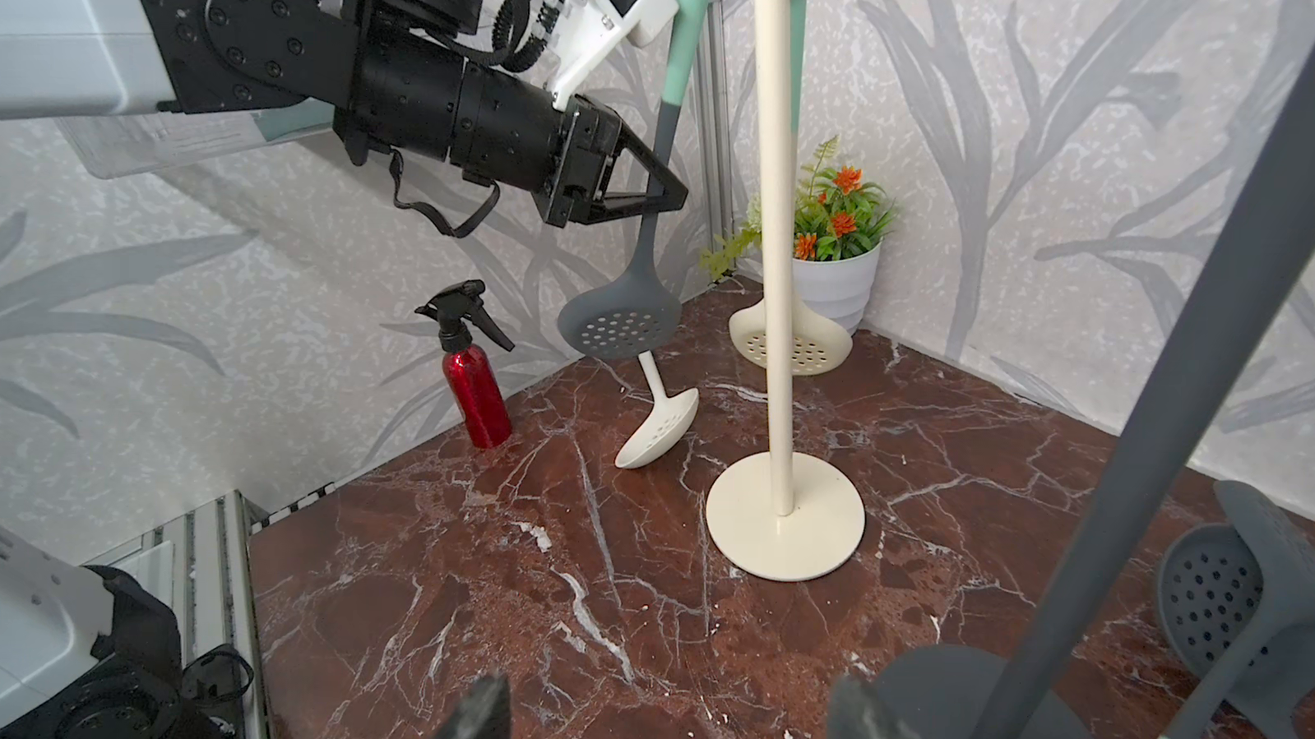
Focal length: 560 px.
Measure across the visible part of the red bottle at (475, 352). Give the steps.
Real span ≈ 17.5 cm
Opposite edges: (448, 288), (510, 433)
Span in the image = sqrt((510 - 448)^2 + (433 - 288)^2) = 158 px
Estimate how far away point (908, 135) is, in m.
0.607
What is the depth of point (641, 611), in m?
0.450
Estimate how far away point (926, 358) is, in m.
0.650
